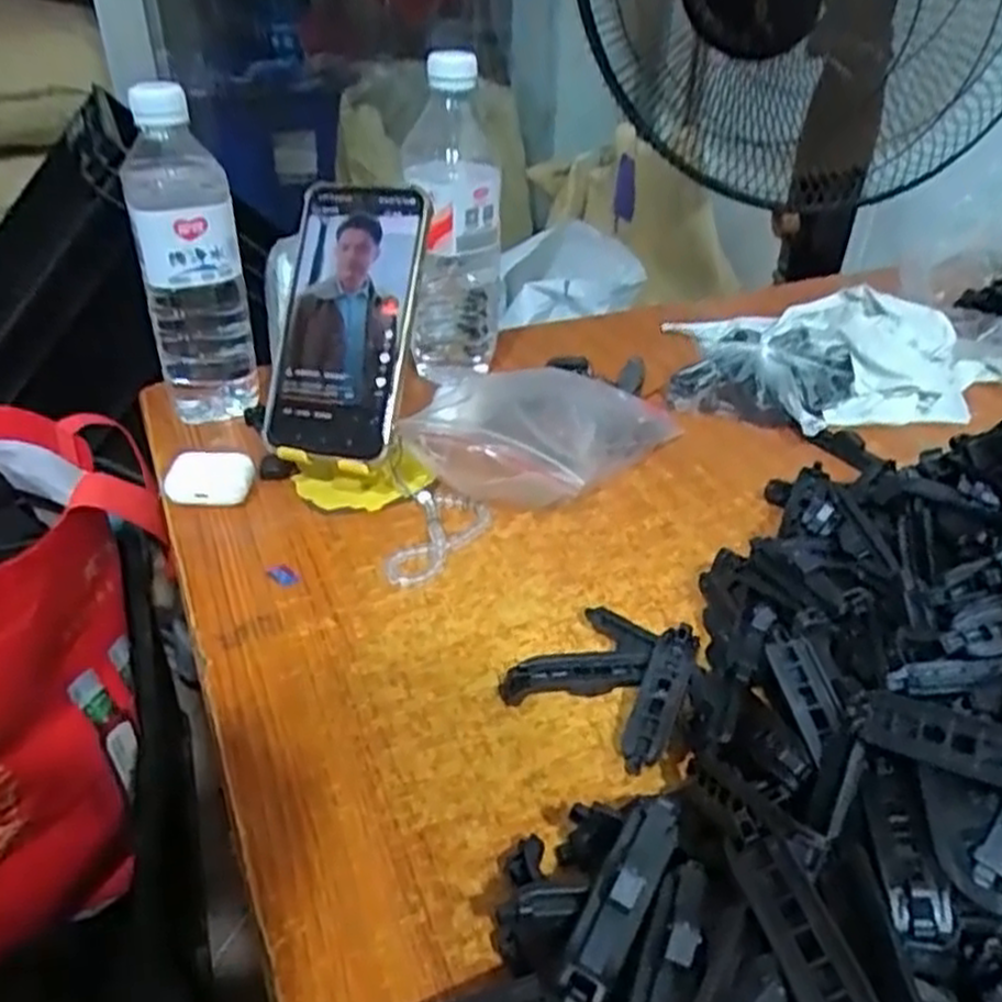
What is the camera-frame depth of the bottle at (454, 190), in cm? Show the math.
Opposite edges: (444, 49), (461, 372)
Real size across the view ≈ 23.5 cm
Size in pixels = √((461 - 444)² + (372 - 49)²) = 323 px
Focal length ≈ 850 px
Distance from the camera = focal length × real size / size in pixels = 850 × 23.5 / 323 = 61.8 cm
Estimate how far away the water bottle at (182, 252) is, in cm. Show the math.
Opposite edges: (152, 81), (225, 421)
Real size across the view ≈ 22.4 cm
Size in pixels = √((225 - 152)² + (421 - 81)²) = 348 px
Distance from the camera = focal length × real size / size in pixels = 850 × 22.4 / 348 = 54.7 cm
